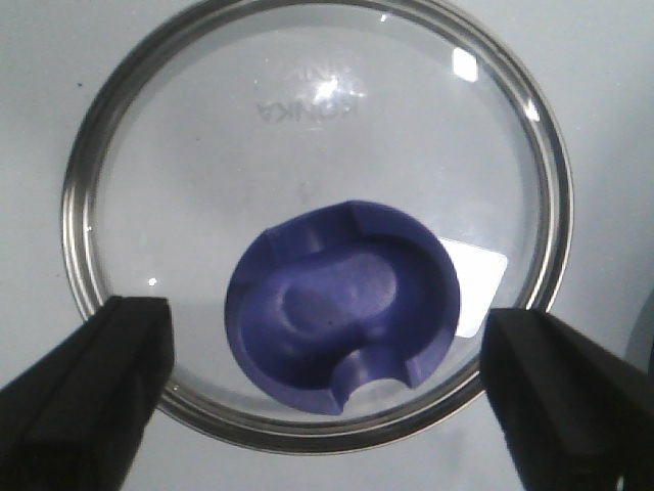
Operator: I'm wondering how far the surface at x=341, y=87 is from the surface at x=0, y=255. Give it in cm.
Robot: About 13.4cm apart.
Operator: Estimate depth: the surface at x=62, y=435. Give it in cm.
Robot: It's 6.9cm away.
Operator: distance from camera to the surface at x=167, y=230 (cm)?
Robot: Maybe 18.2cm.
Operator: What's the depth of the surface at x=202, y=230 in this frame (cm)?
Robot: I'd say 18.3cm.
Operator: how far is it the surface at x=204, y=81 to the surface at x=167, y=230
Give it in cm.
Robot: About 5.5cm, straight-line.
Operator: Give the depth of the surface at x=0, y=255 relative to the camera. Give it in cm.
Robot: Depth: 18.0cm.
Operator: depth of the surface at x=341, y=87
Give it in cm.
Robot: Close to 17.3cm.
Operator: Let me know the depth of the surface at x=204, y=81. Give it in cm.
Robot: The camera is 16.8cm from the surface at x=204, y=81.
